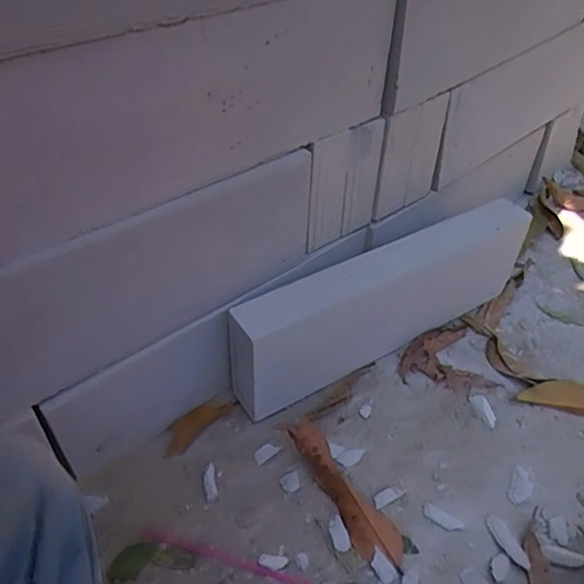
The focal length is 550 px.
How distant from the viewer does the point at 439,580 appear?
0.719 m

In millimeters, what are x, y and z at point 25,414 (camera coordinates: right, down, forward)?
(-316, 145, 646)

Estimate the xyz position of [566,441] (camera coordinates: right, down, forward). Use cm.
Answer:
(44.8, 24.4, 89.0)

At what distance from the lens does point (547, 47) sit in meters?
1.093

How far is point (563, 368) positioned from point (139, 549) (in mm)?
777

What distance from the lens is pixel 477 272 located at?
3.347 ft

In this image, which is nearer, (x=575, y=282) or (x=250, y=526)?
(x=250, y=526)

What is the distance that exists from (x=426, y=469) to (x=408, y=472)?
2.9cm

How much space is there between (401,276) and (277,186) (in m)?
0.250

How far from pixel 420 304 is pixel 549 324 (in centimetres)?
30.5

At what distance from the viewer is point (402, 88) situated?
0.878m

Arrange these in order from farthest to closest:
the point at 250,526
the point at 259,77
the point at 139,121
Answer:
the point at 250,526 > the point at 259,77 > the point at 139,121

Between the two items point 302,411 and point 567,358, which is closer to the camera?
point 302,411

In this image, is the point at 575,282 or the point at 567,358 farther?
the point at 575,282

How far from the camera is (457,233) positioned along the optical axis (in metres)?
0.937

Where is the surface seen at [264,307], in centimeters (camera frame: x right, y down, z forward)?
(-4.0, 2.2, 80.1)

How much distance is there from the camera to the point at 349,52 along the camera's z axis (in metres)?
0.791

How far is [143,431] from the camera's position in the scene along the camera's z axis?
824 millimetres

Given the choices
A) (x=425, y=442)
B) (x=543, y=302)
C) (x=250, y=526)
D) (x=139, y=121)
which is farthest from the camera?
(x=543, y=302)

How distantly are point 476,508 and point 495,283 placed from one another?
475 mm

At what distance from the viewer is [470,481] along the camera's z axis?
82.3 centimetres

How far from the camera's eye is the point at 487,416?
3.001 ft

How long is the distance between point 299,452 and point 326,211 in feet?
1.258
